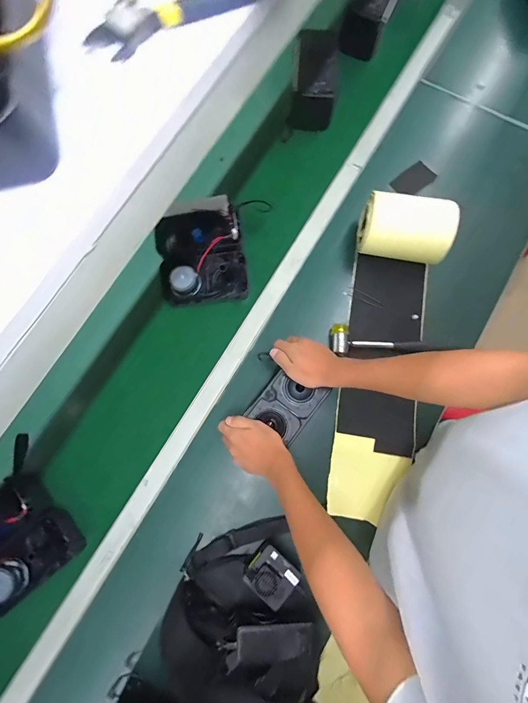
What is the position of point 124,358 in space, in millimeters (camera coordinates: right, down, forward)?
(-392, 19, 924)

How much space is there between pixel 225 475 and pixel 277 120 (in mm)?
753

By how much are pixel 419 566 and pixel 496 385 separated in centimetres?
21.0

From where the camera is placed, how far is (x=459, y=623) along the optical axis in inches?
9.25

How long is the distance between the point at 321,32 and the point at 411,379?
814mm

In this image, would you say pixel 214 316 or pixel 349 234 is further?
pixel 214 316

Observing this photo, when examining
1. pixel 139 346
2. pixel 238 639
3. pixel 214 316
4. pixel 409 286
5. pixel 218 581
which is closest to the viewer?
pixel 238 639

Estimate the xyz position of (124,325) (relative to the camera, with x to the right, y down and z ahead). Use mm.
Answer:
(-396, -73, 933)

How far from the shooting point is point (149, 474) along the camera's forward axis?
2.058 ft

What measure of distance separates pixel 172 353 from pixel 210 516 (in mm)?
516

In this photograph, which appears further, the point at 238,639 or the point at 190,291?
the point at 190,291

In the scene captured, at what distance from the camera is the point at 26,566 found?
59.4cm

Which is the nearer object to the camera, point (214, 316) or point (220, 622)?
point (220, 622)

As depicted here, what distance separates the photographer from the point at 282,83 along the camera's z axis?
66.9 cm

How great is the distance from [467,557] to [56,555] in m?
0.674

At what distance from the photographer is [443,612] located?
0.831 ft

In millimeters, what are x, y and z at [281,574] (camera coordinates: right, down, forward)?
(30, 379, 556)

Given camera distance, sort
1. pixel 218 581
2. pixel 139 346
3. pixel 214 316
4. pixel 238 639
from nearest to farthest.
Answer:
pixel 238 639
pixel 218 581
pixel 139 346
pixel 214 316

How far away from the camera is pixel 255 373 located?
2.247 ft

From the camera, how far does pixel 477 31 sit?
2.777ft

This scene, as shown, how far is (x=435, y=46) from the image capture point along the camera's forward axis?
89.9cm

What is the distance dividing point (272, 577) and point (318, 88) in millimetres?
941

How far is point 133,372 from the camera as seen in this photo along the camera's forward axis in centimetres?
92.8
